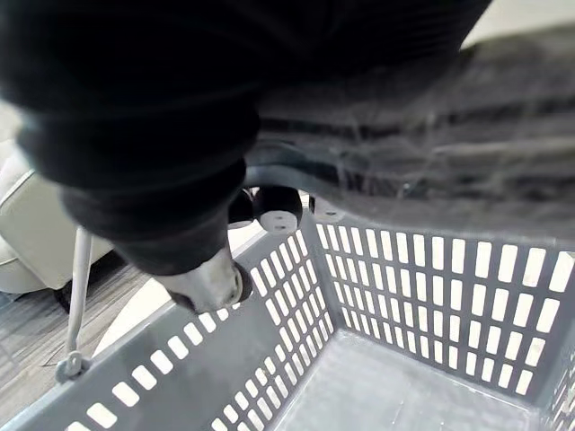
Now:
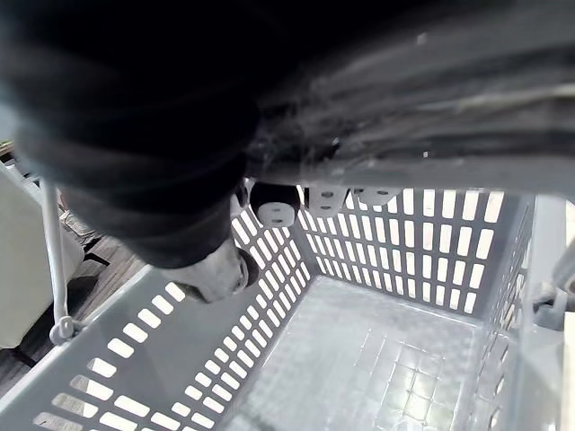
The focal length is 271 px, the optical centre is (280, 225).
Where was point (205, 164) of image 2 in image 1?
on the gripper
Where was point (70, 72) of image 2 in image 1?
on the gripper
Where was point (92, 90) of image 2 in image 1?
on the gripper
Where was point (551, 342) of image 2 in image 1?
out of view
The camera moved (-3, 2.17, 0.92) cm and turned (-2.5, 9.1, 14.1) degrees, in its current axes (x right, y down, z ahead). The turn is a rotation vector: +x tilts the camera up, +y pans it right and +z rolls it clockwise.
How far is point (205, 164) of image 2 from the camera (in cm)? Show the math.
Same point in image 1: it moves with the camera, so can't triangulate
Depth by eye ≈ 5.9 cm
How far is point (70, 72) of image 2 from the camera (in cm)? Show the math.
Same point in image 1: it moves with the camera, so can't triangulate
Depth by eye ≈ 4.1 cm
